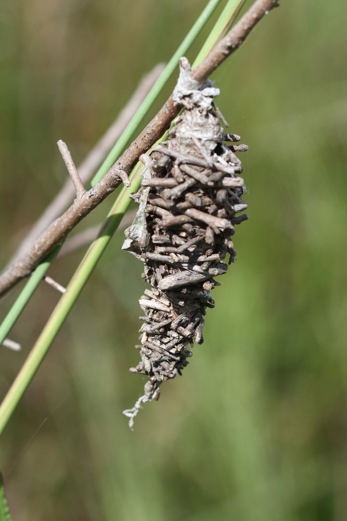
Query: width of the thin side twig @ 90,236? Measure in millimeters.
Result: About 2 mm, judging by the image.
Query: what depth is the thin side twig @ 90,236 at
Measure in millimeters.
Result: Close to 63 mm.
